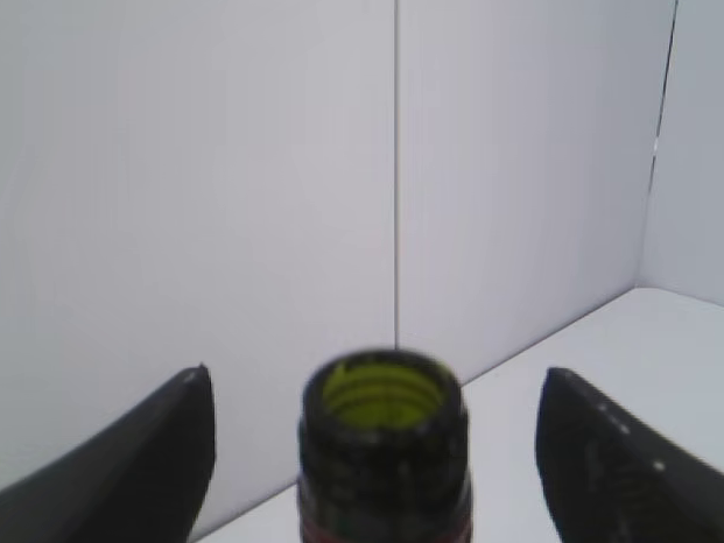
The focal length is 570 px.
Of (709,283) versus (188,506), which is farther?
(709,283)

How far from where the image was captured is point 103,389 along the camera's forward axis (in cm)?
37.6

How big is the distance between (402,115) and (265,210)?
0.151 meters

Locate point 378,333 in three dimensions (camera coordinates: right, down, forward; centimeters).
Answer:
(1.5, 5.9, 53.8)

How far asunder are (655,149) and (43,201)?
0.748 m

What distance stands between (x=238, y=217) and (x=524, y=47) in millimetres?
341

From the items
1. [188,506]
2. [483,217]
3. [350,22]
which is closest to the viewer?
[188,506]

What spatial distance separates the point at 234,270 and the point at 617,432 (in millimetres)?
356

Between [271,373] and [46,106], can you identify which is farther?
[271,373]

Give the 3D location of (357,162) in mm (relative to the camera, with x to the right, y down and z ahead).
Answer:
(-4, -90, 470)

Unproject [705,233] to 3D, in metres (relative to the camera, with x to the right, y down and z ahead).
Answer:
(0.453, -0.050, 0.758)

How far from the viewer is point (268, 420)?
477mm

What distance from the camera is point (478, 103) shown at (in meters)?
0.540

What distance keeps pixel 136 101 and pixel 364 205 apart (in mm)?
202

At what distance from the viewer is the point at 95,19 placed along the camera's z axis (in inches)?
12.61

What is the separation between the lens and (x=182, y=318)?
399 millimetres

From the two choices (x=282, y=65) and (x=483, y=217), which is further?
(x=483, y=217)

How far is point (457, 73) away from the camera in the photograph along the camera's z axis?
20.21 inches

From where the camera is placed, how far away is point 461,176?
55.3 centimetres

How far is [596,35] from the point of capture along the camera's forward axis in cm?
63.2

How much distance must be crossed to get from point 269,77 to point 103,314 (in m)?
0.193

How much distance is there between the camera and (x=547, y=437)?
0.370 feet

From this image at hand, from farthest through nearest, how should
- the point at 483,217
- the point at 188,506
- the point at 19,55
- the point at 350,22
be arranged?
the point at 483,217, the point at 350,22, the point at 19,55, the point at 188,506
